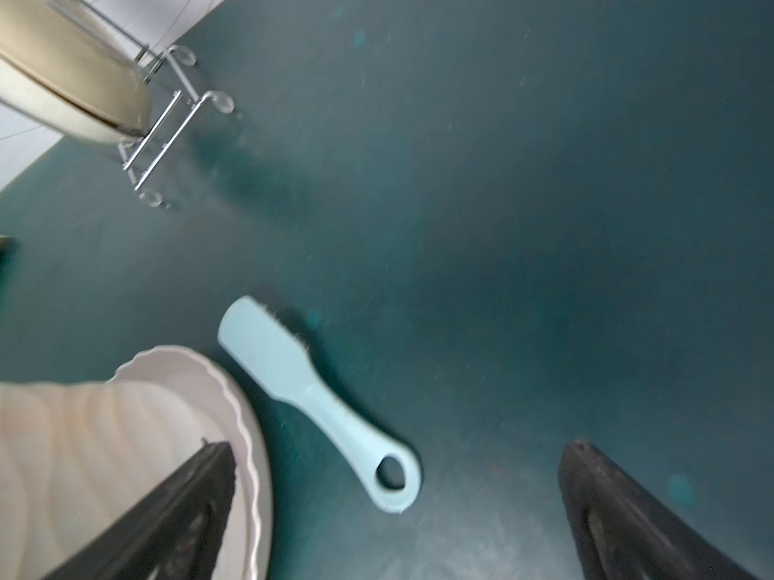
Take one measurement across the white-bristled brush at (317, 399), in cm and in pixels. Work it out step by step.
Actual span ≈ 17.1 cm
Edges: (228, 308), (414, 499)
Apparent span = sqrt((414 - 228)^2 + (499 - 308)^2) = 267 px
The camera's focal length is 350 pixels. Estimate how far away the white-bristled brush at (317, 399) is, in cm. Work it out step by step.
Depth = focal length * actual span / apparent span = 350 * 17.1 / 267 = 22.4 cm
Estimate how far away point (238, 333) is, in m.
0.248
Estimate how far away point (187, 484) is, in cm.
8.1
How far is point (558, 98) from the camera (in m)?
0.213
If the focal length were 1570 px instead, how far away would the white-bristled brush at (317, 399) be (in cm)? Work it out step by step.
Depth = focal length * actual span / apparent span = 1570 * 17.1 / 267 = 100.6 cm
